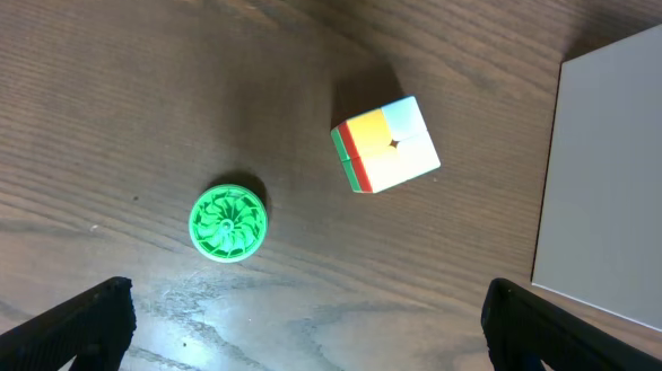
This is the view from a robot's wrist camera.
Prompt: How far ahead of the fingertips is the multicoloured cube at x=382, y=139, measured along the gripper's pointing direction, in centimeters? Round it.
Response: around 14 cm

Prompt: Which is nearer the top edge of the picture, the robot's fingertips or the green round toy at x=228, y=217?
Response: the green round toy at x=228, y=217

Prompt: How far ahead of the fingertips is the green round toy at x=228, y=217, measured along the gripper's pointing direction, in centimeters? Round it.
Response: around 13 cm

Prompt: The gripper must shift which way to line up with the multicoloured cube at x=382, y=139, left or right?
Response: right

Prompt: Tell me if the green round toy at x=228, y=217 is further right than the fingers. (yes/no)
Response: no

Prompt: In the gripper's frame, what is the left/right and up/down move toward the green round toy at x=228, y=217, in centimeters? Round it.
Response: left: 5 cm; down: 6 cm

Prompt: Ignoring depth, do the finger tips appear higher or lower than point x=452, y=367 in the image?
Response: higher

